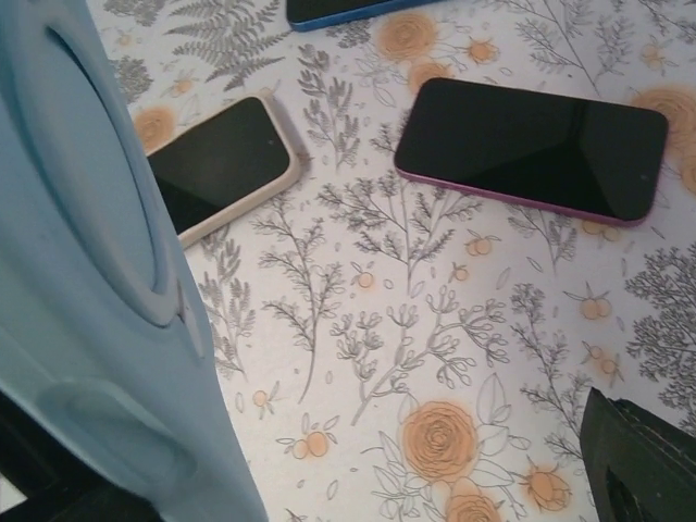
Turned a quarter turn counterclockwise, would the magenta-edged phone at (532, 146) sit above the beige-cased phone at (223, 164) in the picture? Yes.
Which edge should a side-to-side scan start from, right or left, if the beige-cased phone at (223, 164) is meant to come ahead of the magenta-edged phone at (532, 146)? Left.
